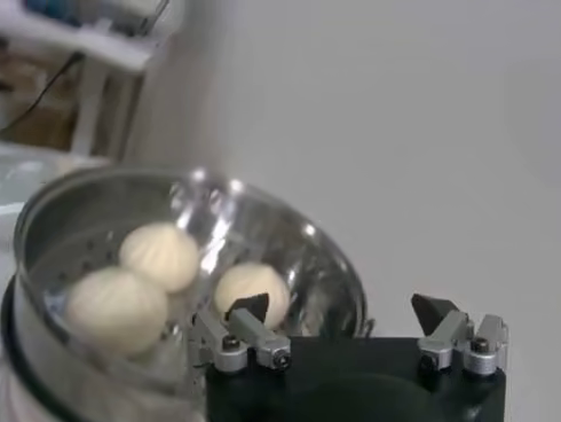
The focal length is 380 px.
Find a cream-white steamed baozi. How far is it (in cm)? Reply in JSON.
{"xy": [158, 249], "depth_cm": 35.5}
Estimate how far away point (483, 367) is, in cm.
14.8
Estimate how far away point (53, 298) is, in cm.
30.7
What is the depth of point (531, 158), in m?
0.430
